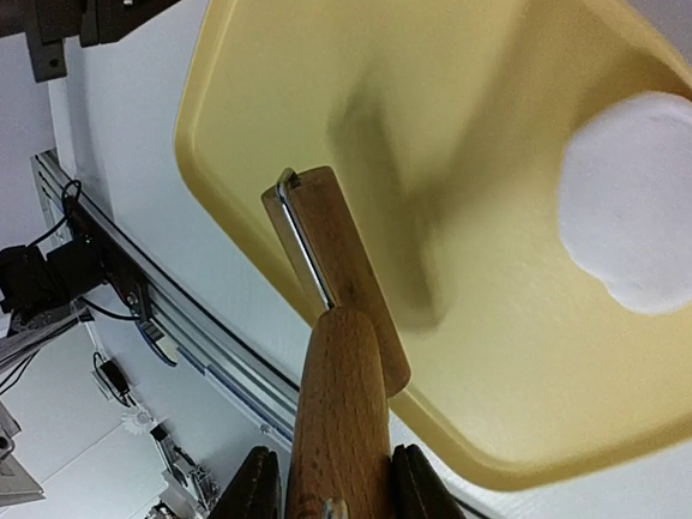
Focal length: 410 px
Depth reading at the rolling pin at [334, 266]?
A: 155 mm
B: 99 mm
A
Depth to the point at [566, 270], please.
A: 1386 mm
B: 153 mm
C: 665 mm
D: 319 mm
B
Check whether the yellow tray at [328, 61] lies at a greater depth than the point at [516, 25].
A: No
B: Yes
B
